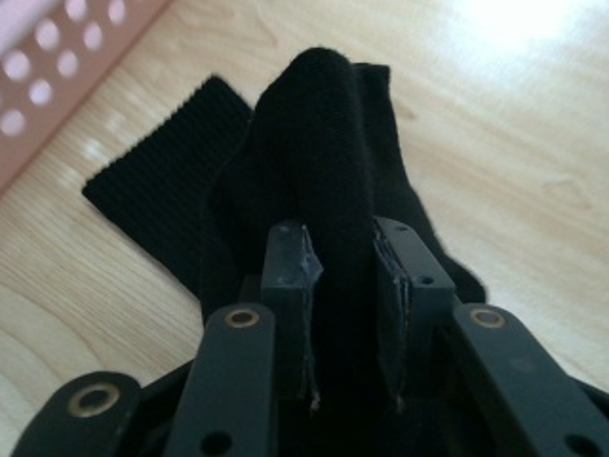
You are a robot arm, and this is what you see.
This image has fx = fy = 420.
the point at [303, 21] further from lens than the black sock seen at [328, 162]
yes

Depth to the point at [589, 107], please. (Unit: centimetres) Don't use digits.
nineteen centimetres

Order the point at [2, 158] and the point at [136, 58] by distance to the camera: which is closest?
the point at [2, 158]

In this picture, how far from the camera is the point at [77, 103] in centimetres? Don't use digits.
seventeen centimetres

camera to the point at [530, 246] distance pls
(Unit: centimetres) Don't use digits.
seventeen centimetres

